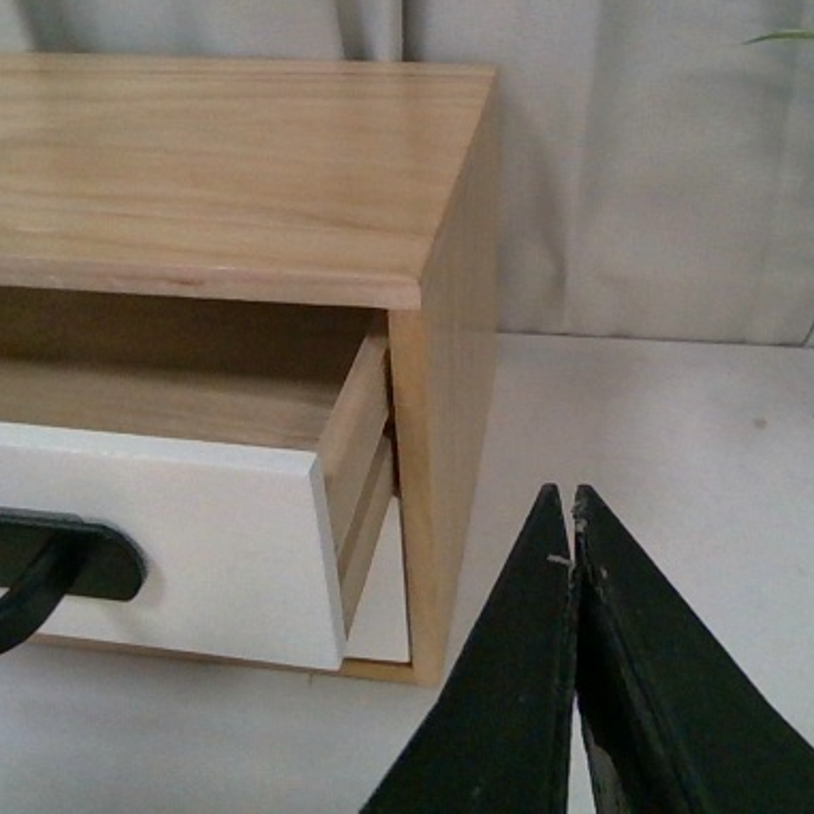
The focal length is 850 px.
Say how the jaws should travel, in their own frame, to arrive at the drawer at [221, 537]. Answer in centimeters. left: 7.7; down: 9.7; forward: 9.1
